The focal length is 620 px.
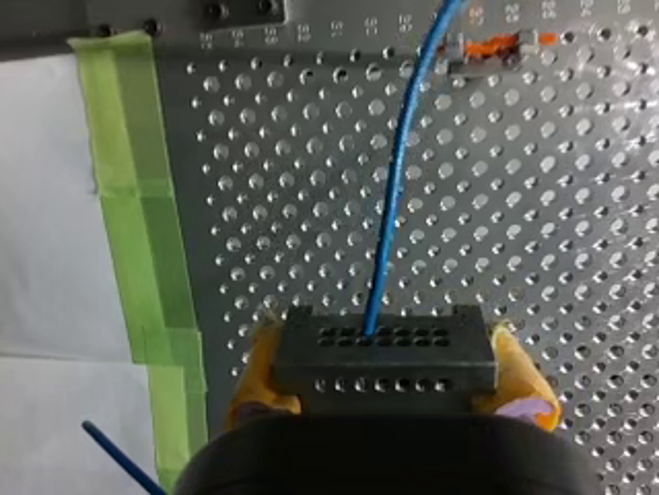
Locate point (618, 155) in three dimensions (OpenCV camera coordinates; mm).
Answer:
(169, -54, 355)

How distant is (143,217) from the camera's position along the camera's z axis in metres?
0.417

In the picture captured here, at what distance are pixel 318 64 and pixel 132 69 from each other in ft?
0.380

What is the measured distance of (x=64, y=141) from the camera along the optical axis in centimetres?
41.5

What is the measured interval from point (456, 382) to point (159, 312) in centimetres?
34.9

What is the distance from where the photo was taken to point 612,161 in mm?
354

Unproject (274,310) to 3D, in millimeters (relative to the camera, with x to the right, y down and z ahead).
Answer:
(-36, 42, 415)

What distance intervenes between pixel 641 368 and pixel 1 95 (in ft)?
1.452

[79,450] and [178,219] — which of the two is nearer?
[178,219]

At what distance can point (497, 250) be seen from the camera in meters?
0.382

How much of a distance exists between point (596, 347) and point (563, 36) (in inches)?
7.43

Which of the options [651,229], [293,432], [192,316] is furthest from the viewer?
[192,316]

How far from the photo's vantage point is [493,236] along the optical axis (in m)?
0.376

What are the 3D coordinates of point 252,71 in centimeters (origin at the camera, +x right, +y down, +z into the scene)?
(-4.6, -10.6, 38.1)

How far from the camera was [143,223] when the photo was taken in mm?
418

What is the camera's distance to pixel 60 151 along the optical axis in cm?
41.7

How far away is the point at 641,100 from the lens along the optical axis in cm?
34.5

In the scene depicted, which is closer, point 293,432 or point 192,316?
point 293,432

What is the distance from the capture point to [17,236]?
43.8cm

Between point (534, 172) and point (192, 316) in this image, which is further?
point (192, 316)

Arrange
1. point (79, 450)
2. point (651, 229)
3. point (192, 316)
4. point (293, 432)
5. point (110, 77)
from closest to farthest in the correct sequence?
point (293, 432)
point (651, 229)
point (110, 77)
point (192, 316)
point (79, 450)

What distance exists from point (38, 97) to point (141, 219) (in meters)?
0.098

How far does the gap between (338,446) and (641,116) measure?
0.333m
